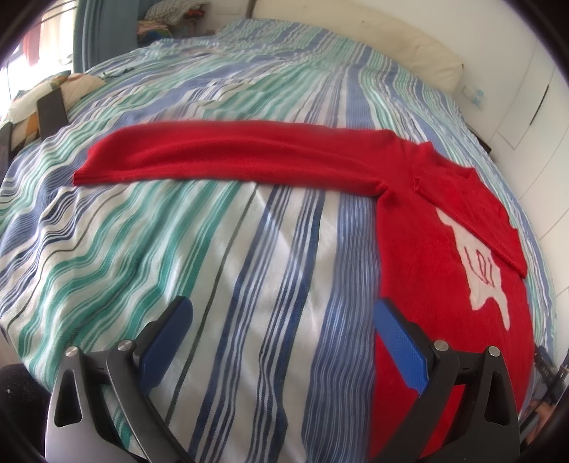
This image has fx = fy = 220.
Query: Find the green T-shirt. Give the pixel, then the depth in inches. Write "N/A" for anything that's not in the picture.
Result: N/A
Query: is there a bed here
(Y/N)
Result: Y
